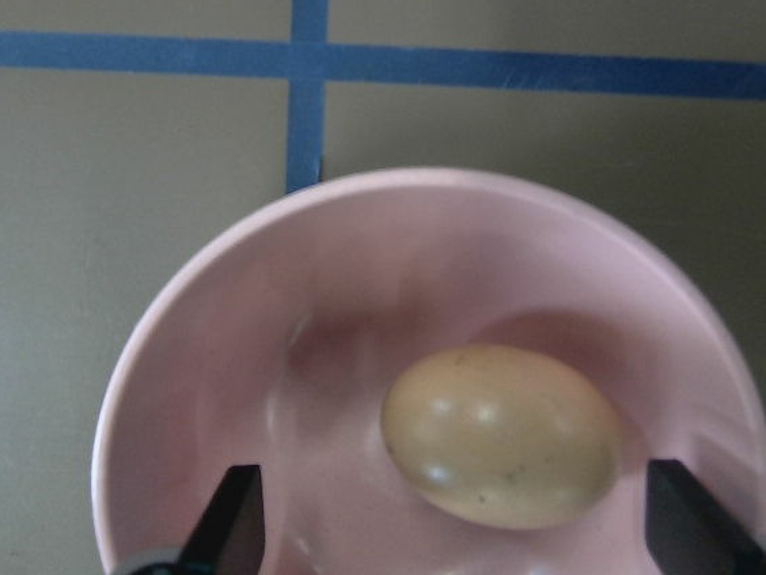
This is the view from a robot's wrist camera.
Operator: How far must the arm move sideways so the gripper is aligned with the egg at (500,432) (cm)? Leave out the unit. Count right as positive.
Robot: 1.0
